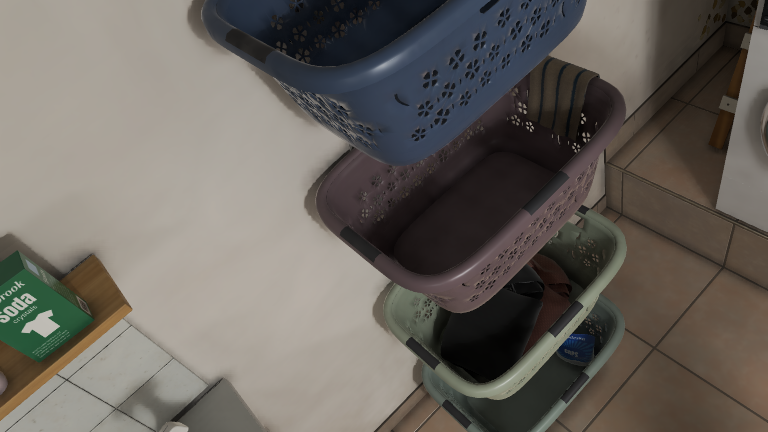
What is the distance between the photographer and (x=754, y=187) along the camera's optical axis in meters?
1.754

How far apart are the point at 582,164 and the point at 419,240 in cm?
45.5

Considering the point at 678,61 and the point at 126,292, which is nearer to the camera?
the point at 126,292

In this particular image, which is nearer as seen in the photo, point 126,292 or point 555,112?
point 126,292

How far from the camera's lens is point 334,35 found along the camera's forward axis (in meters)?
1.072

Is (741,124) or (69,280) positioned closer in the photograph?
(69,280)

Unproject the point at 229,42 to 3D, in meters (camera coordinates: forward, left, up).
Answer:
(0.810, 0.213, 0.239)

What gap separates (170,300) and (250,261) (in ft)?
0.602

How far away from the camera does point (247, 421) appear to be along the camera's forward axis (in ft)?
4.270

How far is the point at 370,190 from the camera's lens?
1.352 m

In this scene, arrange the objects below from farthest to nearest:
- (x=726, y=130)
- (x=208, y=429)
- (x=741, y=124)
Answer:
(x=726, y=130), (x=741, y=124), (x=208, y=429)

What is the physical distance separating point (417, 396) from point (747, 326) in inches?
44.41

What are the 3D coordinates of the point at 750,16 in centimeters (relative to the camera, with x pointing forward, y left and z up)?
(222.5, -138.6, 75.5)

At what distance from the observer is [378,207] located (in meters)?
1.386

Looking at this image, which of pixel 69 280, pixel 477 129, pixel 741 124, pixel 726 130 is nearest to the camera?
pixel 69 280

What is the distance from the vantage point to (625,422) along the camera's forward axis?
187.7 cm

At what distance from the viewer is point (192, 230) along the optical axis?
1151 mm

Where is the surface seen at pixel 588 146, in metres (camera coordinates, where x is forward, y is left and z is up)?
(1.111, -0.386, 0.131)

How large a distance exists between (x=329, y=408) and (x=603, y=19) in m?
1.420

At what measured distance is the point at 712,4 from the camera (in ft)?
7.128

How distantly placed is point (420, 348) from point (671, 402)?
948 millimetres

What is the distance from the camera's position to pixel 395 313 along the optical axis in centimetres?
159.7

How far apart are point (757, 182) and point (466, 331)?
0.973 m
